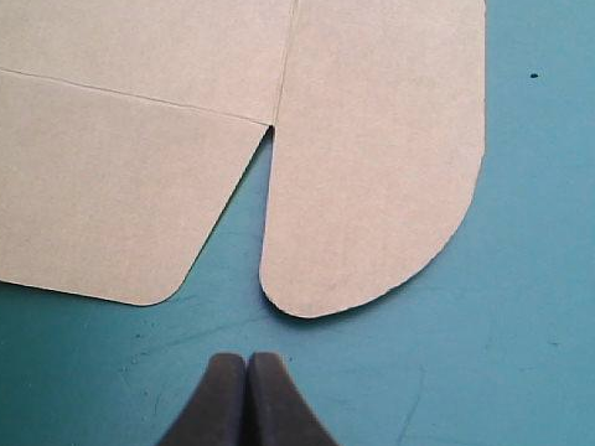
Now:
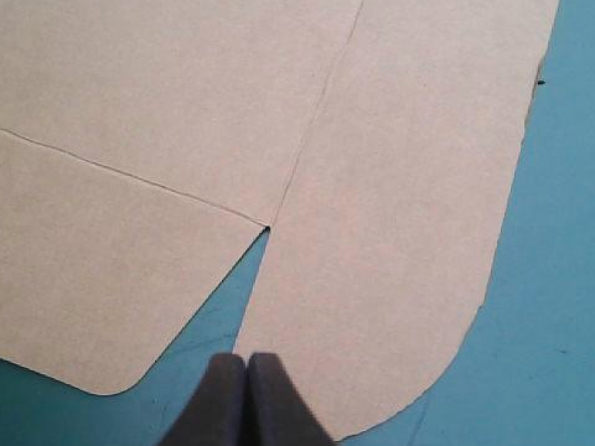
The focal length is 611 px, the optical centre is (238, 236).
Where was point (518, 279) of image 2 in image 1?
[511, 273]
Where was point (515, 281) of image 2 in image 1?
[507, 275]
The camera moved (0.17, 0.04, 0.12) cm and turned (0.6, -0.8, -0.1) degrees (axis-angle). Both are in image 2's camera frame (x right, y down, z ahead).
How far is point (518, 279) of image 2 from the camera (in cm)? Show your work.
Same point in image 1: (511, 273)
Lens distortion: small
Corrected for the turn = (511, 273) rotated by (-0.6, 0.8, 0.1) degrees = (521, 280)
Parallax in x = 521 - 518 = 3 px, too small to triangulate
Depth by eye ≈ 27.4 cm
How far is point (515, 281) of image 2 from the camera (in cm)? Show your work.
Same point in image 1: (507, 275)
Lens distortion: small
Corrected for the turn = (507, 275) rotated by (-0.6, 0.8, 0.1) degrees = (517, 282)
Parallax in x = 517 - 515 = 2 px, too small to triangulate
Depth by eye ≈ 27.3 cm
